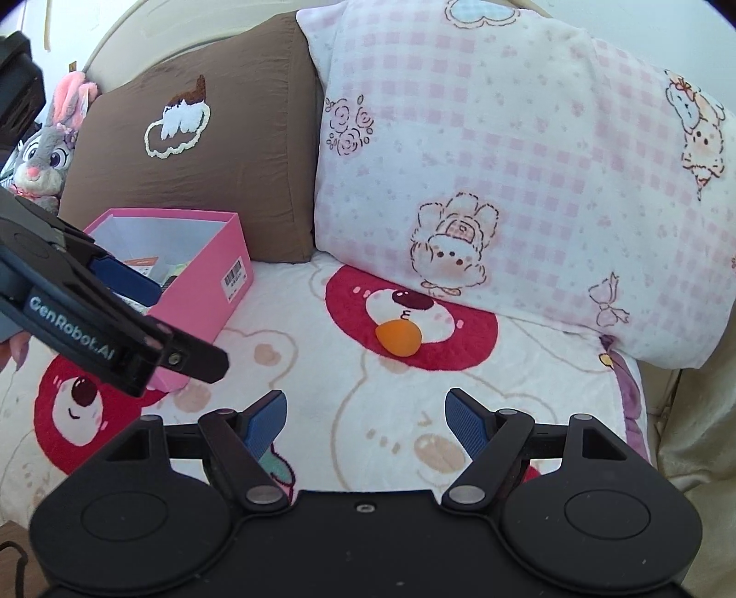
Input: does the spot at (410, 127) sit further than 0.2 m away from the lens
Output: yes
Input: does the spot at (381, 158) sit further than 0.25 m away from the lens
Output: yes
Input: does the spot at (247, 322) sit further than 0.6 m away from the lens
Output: no
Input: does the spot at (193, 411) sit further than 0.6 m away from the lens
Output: no
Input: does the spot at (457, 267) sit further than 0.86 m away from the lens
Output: no
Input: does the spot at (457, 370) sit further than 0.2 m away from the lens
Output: yes
